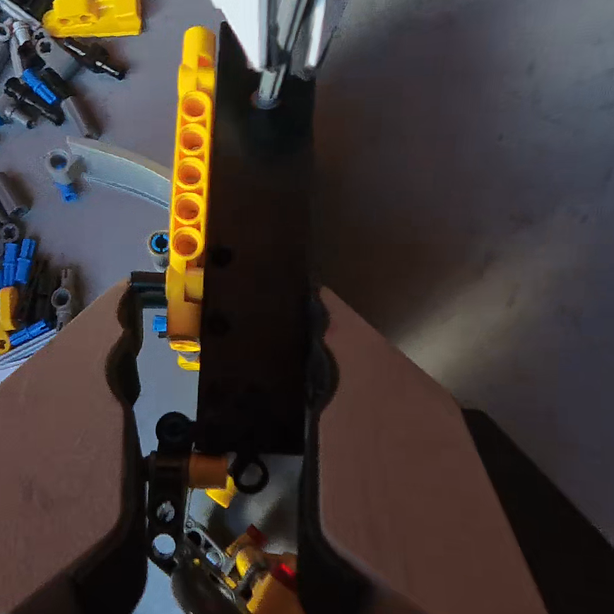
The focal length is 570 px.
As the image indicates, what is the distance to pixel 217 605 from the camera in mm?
102

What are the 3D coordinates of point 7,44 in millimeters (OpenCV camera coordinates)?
(-114, -97, 204)

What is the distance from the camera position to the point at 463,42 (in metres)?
0.205

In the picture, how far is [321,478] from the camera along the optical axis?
8.0 cm

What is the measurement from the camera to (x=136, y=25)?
0.204 metres

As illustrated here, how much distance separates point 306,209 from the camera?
0.133 metres

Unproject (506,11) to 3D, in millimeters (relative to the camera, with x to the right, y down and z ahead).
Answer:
(61, -95, 206)

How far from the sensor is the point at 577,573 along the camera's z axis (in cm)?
7.2

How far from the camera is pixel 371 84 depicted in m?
0.203

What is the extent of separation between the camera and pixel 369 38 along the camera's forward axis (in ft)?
0.675

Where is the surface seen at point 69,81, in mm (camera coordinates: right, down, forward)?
(-91, -83, 206)

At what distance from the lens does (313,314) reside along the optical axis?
123 millimetres
